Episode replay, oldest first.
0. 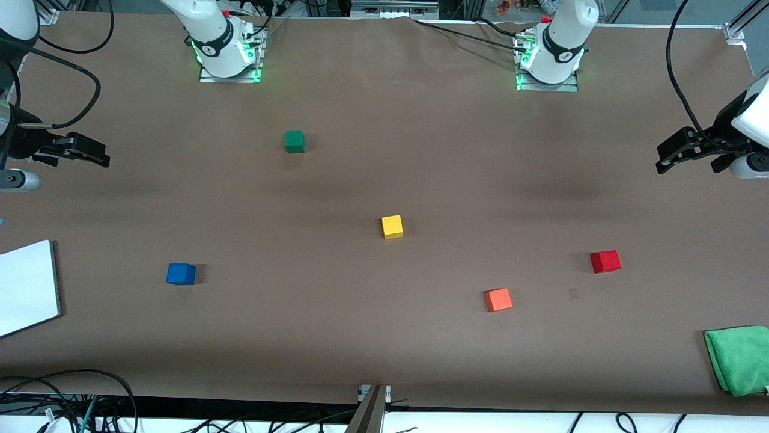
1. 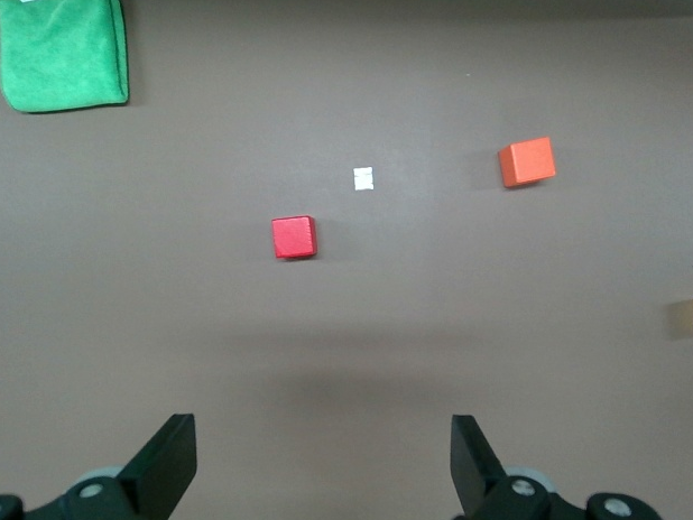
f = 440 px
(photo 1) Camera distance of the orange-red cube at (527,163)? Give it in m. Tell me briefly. Maybe 0.532 m.
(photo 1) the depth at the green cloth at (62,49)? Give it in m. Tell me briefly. I'd say 0.577 m.
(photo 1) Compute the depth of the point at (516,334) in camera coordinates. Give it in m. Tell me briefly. Approximately 0.590 m.
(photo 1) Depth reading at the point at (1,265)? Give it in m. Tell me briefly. It's about 0.612 m away.
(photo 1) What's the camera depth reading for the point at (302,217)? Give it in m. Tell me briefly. The depth is 0.548 m.
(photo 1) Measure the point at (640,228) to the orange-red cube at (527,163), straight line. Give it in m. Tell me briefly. Somewhere around 0.194 m.
